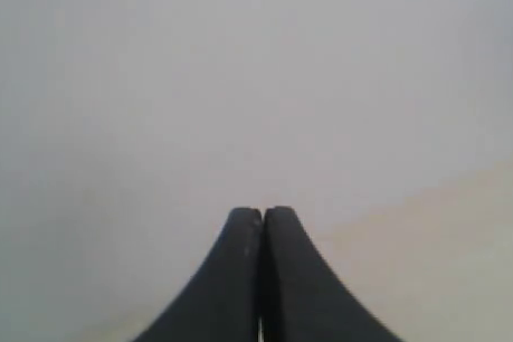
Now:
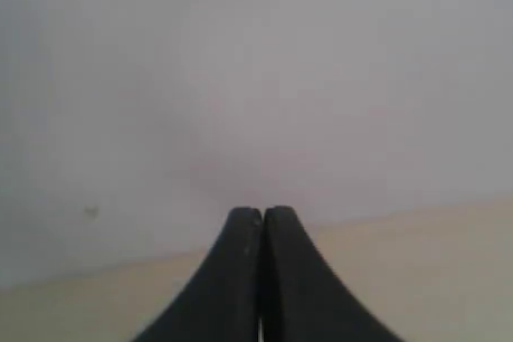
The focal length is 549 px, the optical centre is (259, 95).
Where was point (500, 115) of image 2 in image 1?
[300, 126]
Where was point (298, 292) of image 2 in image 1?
on the gripper
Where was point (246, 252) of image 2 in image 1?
on the gripper
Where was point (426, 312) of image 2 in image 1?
hidden
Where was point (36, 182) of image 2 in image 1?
out of view
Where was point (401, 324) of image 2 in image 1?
hidden
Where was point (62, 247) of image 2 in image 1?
out of view
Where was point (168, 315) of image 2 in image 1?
on the gripper
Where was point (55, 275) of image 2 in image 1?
out of view
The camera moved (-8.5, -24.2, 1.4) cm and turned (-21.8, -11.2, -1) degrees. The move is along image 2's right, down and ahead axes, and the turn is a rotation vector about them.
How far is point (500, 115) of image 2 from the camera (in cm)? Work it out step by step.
In image 1: (300, 126)
Lens distortion: small
Without the rotation = (300, 126) rotated by (21.8, 11.2, 1) degrees = (419, -91)
Disparity in y = -91 - 115 = -206 px
Pixels from centre = -91 - 95 = -186 px
Depth = (focal length * move down - pixels from centre * move ahead) / disparity = (549 * (-24.2) - (-186) * 1.4) / (-206) = (-13285.8 - (-260.4)) / (-206) = -13025.4 / (-206) = 63.2 cm
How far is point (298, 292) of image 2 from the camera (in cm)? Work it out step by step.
In image 1: it moves with the camera, so can't triangulate
Depth by eye ≈ 8.3 cm
